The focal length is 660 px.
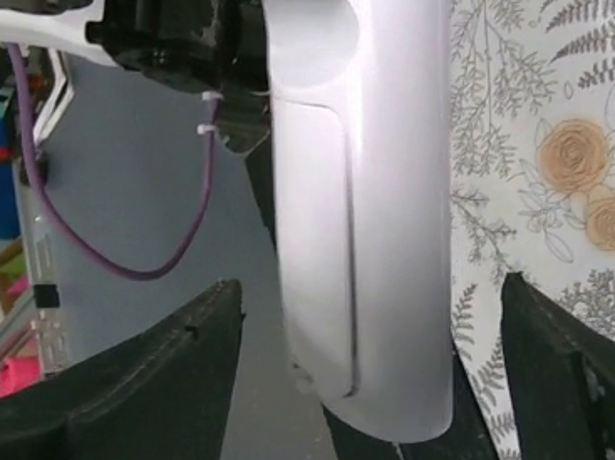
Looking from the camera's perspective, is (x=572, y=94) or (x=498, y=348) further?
(x=498, y=348)

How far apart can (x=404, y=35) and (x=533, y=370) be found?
0.200ft

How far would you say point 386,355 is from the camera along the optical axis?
12.7cm

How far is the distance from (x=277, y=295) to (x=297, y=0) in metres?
0.396

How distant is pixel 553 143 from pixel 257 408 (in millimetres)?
305

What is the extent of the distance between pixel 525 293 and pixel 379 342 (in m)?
0.030

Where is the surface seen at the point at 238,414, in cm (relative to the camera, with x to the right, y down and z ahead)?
(-5.3, 14.5, 53.1)

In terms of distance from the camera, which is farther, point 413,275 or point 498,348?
point 498,348

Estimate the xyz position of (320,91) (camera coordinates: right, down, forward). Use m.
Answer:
(0.003, -0.025, 0.120)

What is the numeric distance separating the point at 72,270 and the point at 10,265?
180.2cm

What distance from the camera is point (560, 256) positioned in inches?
13.14

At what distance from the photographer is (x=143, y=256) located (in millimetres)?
665

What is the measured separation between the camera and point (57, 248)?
2.695ft

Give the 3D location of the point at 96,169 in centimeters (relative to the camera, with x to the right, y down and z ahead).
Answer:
(-23.2, -6.7, 75.5)

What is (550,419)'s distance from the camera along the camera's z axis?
9.9 cm

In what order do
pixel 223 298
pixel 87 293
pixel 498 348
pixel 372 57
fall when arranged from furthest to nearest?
pixel 87 293, pixel 498 348, pixel 223 298, pixel 372 57

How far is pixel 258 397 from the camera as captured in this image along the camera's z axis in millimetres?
514

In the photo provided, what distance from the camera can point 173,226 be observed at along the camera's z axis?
62.5cm

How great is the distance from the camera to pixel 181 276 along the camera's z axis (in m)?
0.607

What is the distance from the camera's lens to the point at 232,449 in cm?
53.5

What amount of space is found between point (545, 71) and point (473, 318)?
0.145m

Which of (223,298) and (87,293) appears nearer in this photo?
(223,298)

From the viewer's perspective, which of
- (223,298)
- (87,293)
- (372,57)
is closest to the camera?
(372,57)
